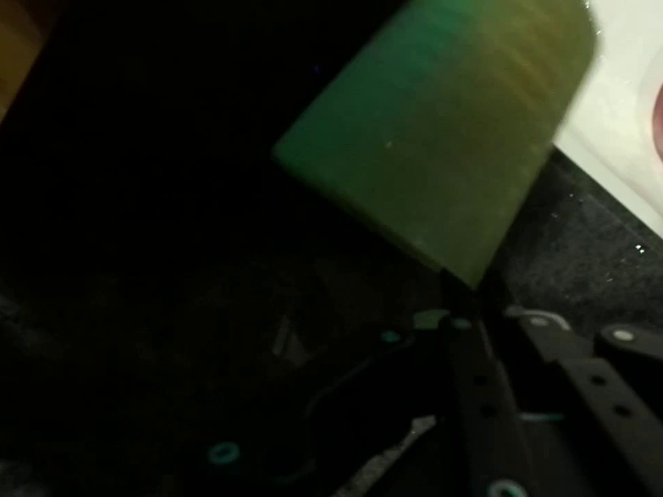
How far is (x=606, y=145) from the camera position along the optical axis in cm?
39.3

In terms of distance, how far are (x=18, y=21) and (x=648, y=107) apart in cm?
115.4

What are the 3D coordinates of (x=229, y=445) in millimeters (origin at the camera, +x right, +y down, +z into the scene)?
(-17, 33, 88)

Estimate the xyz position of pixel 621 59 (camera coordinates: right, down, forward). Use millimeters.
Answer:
(226, -148, 377)

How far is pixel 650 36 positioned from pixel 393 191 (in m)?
0.34

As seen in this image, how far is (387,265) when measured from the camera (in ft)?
0.71

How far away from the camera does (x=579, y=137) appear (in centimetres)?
39.0

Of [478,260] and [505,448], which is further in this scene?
[478,260]

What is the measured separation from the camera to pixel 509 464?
72 millimetres

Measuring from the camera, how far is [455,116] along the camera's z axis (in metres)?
0.17

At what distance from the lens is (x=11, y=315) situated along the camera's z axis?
234mm

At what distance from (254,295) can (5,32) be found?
44.90 inches

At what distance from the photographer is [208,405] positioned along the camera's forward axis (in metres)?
0.24

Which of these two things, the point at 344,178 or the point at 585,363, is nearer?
the point at 585,363

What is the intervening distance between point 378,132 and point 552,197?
8.7 cm

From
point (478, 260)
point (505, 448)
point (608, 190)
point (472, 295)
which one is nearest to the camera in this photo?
point (505, 448)

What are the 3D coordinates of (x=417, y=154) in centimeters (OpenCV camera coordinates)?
(2.8, -3.1, 16.5)

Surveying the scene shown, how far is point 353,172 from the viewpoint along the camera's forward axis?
0.532 feet

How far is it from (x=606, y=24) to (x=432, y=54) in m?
0.29

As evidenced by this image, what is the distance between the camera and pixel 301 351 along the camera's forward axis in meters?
0.23

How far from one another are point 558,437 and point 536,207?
13.5 centimetres

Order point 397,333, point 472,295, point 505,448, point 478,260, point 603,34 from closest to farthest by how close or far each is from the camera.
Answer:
1. point 505,448
2. point 397,333
3. point 472,295
4. point 478,260
5. point 603,34

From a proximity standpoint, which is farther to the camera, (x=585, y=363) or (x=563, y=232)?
(x=563, y=232)
